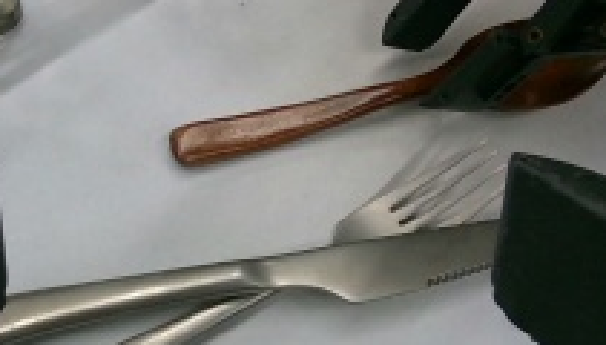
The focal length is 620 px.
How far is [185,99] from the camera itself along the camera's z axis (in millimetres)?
235

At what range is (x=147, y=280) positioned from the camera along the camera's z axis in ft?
0.627

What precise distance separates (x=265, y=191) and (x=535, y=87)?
0.380 feet

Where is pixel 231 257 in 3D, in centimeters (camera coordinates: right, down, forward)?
(-2.5, 2.8, 20.9)

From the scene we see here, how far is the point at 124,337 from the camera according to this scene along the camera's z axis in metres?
0.189

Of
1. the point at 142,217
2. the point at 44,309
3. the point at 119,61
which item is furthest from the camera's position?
the point at 119,61

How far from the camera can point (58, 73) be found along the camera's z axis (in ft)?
0.746

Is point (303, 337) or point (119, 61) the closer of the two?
point (303, 337)

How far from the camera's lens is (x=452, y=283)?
0.223 metres

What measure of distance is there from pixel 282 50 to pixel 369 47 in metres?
0.037

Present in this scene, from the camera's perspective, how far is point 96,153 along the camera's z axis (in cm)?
21.5

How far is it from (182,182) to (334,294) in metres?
0.065

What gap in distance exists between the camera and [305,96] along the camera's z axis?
0.248 m

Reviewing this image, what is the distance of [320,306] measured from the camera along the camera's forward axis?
20.8 cm

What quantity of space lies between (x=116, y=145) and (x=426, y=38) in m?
0.129

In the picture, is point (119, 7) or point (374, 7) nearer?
point (119, 7)

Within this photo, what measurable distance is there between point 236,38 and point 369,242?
0.102 metres

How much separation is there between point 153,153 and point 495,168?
0.423 ft

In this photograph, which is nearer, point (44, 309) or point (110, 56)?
point (44, 309)

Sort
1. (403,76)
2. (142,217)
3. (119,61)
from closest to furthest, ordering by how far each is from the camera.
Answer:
(142,217)
(119,61)
(403,76)

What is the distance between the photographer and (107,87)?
23.0cm

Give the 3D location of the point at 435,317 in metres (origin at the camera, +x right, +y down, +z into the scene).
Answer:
(0.042, 0.047, 0.216)

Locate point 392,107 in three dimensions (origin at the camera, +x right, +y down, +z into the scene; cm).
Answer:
(3.4, -2.6, 25.4)
